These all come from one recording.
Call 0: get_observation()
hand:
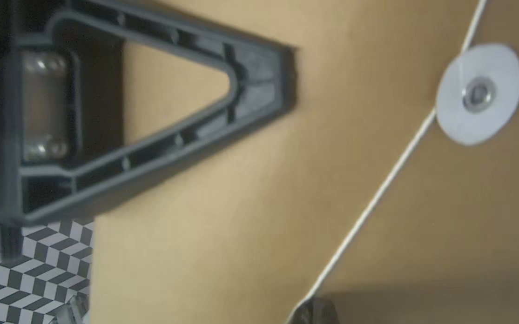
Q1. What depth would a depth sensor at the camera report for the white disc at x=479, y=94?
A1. Approximately 6.8 cm.

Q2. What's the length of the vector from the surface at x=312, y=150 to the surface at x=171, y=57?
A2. Approximately 4.6 cm.

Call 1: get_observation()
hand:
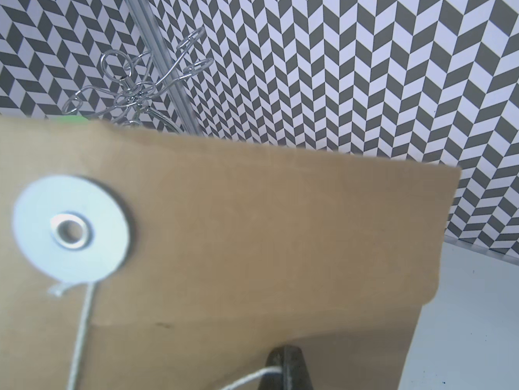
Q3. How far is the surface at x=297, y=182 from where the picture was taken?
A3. Approximately 7.2 cm.

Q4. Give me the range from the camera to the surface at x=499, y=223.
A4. Approximately 40.4 cm.

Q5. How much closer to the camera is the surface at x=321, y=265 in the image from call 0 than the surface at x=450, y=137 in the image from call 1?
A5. 28.6 cm.

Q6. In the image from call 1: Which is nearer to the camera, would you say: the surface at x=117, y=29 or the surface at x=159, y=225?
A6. The surface at x=159, y=225.

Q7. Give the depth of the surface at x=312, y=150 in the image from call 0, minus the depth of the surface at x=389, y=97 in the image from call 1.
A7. -31.6 cm.

